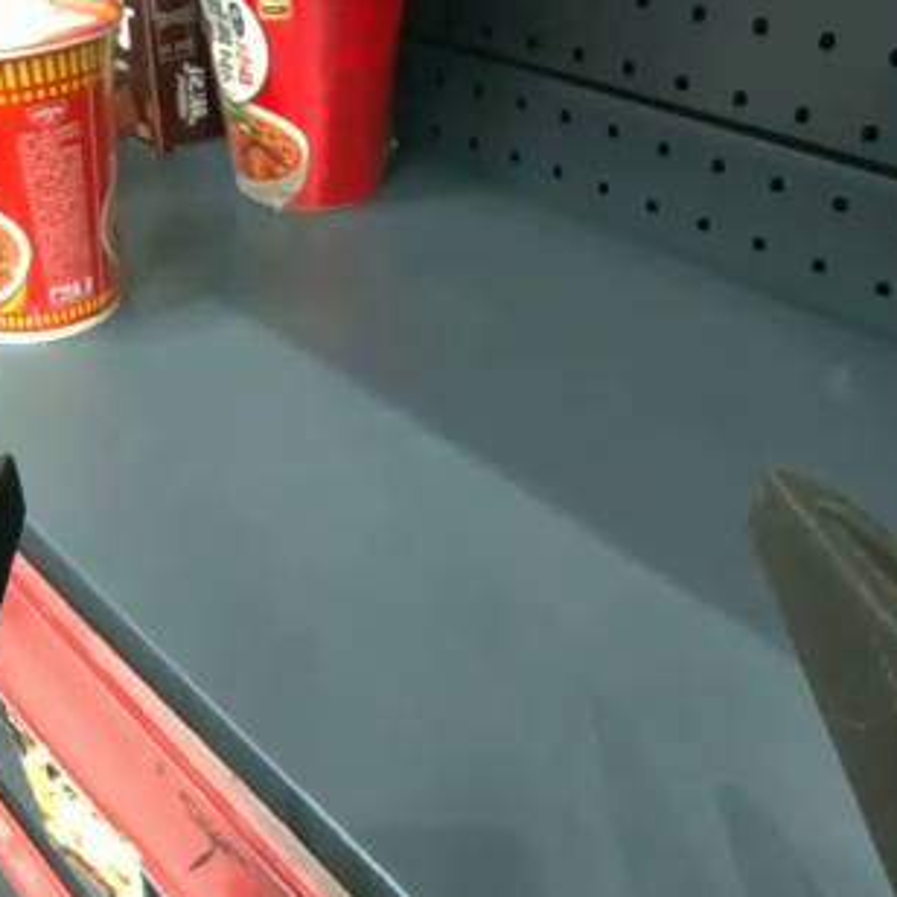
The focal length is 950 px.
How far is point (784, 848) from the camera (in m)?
0.230
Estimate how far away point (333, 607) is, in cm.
29.0
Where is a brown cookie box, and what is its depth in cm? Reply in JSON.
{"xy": [164, 65], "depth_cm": 49.7}
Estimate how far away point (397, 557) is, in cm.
30.4
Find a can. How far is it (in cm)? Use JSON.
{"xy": [307, 50], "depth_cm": 41.8}
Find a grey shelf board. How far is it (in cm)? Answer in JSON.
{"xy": [417, 429], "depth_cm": 34.9}
